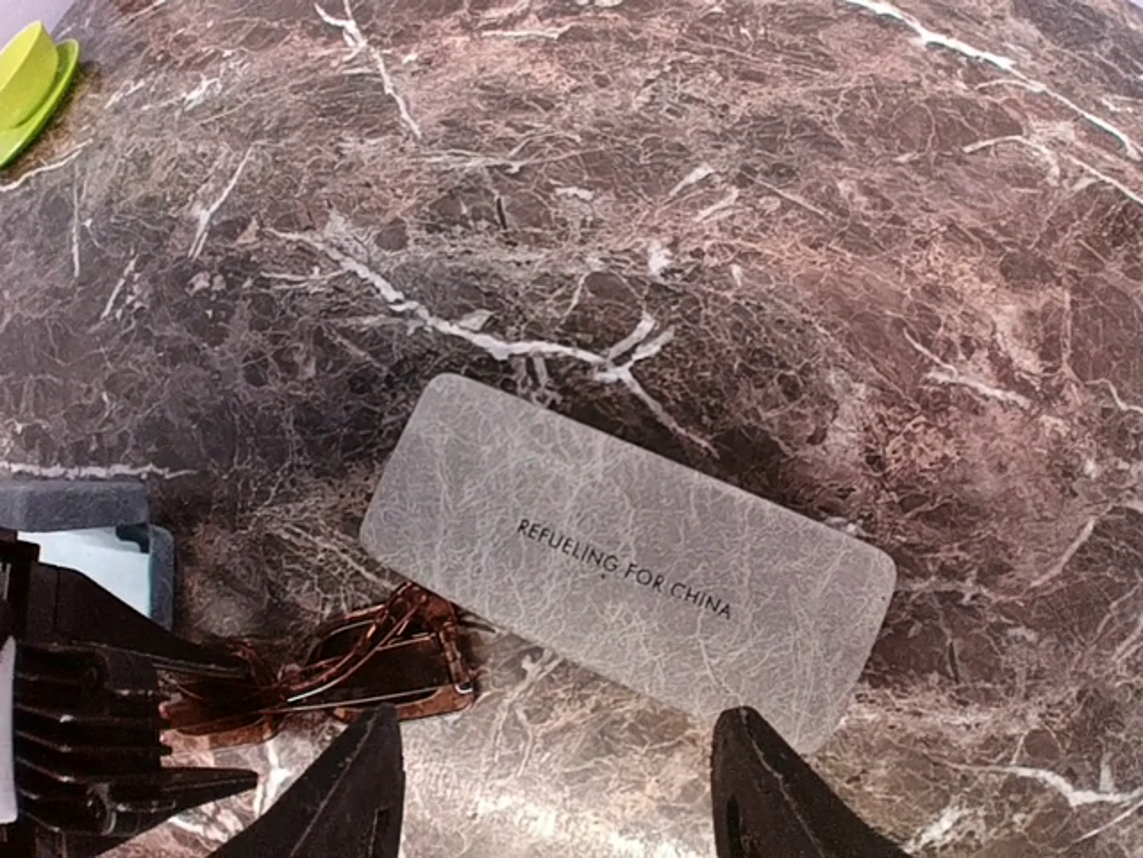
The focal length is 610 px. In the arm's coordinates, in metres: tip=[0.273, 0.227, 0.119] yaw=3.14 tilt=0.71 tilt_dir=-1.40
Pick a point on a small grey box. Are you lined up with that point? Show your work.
Small grey box: pixel (711, 599)
Going straight down, the gripper lands at: (596, 676)
Error right in the picture ≈ 0.033 m
Error up in the picture ≈ 0.021 m
Picture right, in the arm's axes = (cos(yaw), sin(yaw)) = (cos(3.14), sin(3.14)) = (-1.000, 0.002)
Picture up, in the arm's axes = (-sin(yaw), cos(yaw)) = (-0.002, -1.000)
Move = error right × picture right + error up × picture up = 0.033 × (-1.000, 0.002) + 0.021 × (-0.002, -1.000) = (-0.033, -0.021) m
Target = tip + move = (0.273, 0.227) + (-0.033, -0.021) = (0.240, 0.206) m
Length of the move = √((-0.033)² + (-0.021)²) = 0.039 m
Lined up (within 0.02 m)? 0.039 ≥ 0.02, so no
